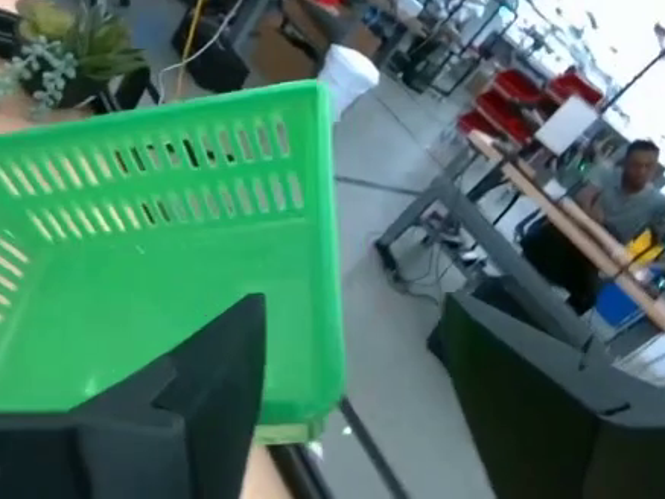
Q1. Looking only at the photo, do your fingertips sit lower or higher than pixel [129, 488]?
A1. Higher

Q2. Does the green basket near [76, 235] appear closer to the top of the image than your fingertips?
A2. Yes

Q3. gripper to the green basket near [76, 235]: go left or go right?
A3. Left

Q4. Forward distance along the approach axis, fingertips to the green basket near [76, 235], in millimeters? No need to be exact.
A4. About 101 millimetres

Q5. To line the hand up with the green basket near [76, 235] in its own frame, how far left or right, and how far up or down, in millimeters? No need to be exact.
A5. 110 millimetres left, then 22 millimetres down

